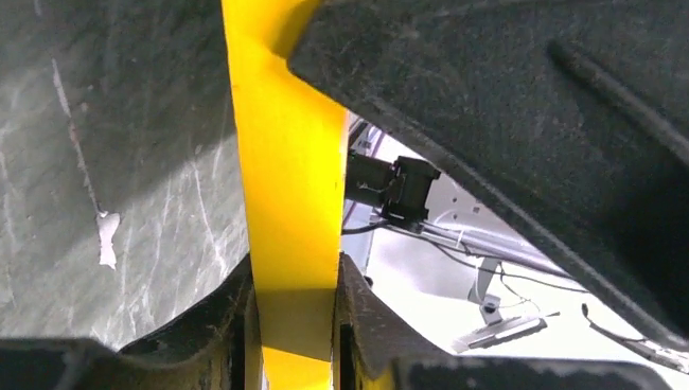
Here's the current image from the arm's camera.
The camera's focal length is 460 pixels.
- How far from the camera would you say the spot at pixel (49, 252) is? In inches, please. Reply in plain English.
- The spot at pixel (49, 252) has a depth from the camera of 7.8 inches.
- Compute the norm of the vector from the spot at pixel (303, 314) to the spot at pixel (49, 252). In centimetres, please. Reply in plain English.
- The segment joining the spot at pixel (303, 314) and the spot at pixel (49, 252) has a length of 14.8 centimetres.
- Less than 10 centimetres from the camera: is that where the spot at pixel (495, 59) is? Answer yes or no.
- Yes
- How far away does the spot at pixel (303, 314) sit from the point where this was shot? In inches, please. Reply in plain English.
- The spot at pixel (303, 314) has a depth from the camera of 4.5 inches.
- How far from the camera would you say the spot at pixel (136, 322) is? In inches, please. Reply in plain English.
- In camera coordinates, the spot at pixel (136, 322) has a depth of 10.8 inches.
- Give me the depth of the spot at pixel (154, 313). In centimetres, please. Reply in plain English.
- The spot at pixel (154, 313) appears at a camera distance of 29.2 centimetres.
